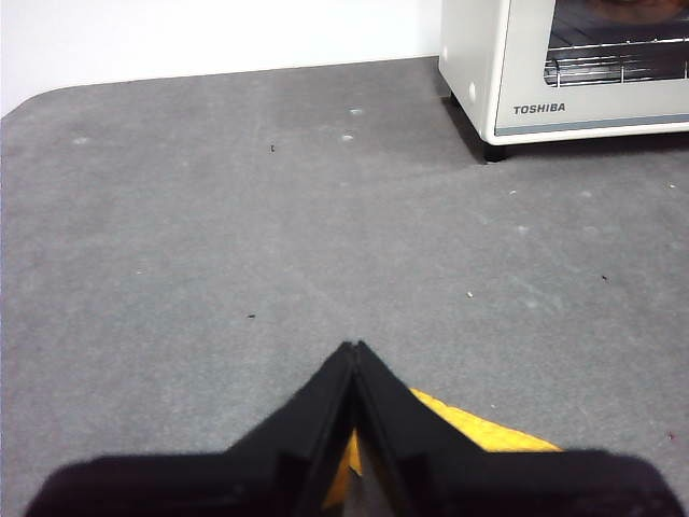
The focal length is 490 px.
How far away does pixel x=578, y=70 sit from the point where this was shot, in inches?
14.7 in

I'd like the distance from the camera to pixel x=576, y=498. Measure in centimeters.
5.1 cm

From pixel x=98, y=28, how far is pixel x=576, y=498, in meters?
0.797 m

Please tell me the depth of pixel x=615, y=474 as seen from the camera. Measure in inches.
2.1 in

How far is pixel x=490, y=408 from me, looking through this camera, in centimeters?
23.5 cm

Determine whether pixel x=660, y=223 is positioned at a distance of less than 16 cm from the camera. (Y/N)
N

